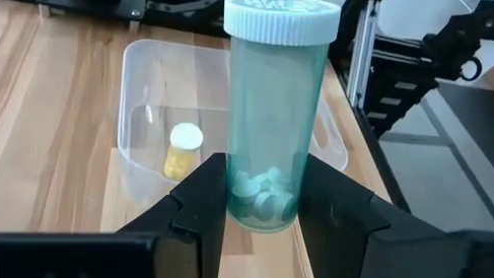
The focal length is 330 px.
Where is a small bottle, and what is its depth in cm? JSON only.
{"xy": [186, 138], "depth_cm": 26.3}
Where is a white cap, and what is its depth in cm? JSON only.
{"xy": [267, 18], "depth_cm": 6.9}
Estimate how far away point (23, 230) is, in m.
0.245
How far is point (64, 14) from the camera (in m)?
0.403
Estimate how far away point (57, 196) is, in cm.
26.8
